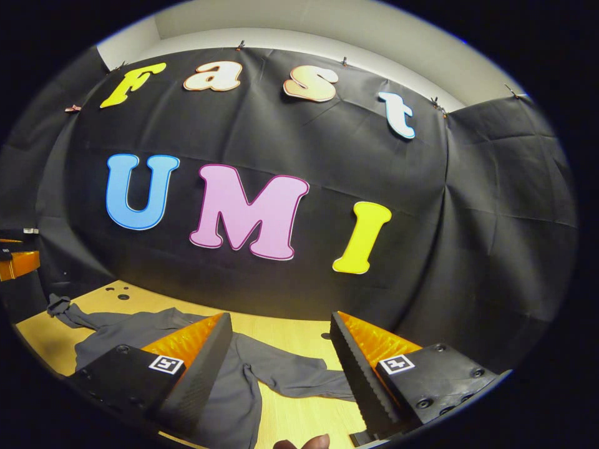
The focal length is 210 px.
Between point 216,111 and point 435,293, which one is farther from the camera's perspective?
point 435,293

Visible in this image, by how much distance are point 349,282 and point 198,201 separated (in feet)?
2.107

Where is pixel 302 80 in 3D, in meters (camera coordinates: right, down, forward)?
(0.032, -0.642, 0.601)

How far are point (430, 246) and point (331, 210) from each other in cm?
54.0

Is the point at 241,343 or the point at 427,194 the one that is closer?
the point at 241,343

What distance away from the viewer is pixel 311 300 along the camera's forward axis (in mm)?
748

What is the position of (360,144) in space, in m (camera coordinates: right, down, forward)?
(0.232, -0.332, 0.669)

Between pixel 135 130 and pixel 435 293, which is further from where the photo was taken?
pixel 435 293

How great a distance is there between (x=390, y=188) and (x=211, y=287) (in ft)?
2.627

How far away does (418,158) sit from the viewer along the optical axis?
73.1 centimetres

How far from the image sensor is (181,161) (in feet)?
1.824

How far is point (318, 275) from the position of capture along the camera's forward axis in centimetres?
72.0

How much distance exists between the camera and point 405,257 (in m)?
0.773

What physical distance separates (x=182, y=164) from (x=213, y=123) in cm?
18.9

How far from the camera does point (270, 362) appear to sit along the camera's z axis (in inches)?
17.02

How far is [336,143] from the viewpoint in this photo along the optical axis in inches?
25.63

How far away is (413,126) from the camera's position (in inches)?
28.19

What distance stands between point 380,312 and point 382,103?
1.052m

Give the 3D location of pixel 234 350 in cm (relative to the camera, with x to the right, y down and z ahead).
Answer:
(-17.3, 40.6, 45.0)

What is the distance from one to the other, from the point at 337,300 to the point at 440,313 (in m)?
0.475

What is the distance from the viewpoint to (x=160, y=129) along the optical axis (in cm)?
50.9
